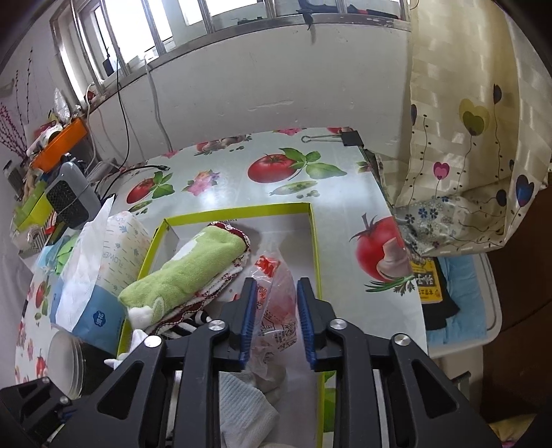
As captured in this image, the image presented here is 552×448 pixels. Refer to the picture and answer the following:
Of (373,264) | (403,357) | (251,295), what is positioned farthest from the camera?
(373,264)

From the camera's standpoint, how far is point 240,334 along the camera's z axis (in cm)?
7.2

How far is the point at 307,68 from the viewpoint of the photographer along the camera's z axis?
0.34m

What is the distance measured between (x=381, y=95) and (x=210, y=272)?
472 mm

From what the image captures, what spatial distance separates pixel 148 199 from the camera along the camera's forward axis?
29.5 centimetres

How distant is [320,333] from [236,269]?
9.9 centimetres

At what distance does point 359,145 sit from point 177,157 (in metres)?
0.32

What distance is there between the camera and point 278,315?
0.370ft

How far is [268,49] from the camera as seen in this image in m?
0.31

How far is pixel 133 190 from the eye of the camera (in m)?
0.33

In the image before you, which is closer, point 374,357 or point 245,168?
point 374,357

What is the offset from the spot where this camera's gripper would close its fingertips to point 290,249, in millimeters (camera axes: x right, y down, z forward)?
(13, -21, 57)

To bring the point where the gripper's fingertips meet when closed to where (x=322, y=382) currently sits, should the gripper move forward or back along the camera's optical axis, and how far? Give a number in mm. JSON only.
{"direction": "back", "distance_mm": 36}

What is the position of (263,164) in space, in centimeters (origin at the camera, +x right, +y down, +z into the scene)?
(-1.6, -9.3, 28.4)

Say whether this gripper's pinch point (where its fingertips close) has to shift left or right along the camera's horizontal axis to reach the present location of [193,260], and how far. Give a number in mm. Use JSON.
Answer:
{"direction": "left", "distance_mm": 56}

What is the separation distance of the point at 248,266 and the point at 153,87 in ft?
1.75

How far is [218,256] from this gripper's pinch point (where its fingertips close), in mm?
47

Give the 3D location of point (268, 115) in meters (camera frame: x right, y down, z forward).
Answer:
(-0.015, -0.267, 0.437)

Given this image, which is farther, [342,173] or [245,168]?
[245,168]

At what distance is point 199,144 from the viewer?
36.6 centimetres

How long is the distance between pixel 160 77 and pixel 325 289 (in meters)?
0.57

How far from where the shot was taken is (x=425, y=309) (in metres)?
0.36

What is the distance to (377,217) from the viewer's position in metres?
0.19

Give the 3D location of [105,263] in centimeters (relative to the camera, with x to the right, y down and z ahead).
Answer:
(-14.6, 2.8, 13.8)

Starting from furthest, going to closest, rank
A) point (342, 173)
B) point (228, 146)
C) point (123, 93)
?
1. point (123, 93)
2. point (228, 146)
3. point (342, 173)

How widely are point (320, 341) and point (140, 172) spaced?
0.45 meters

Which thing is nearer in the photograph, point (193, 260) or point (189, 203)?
point (193, 260)
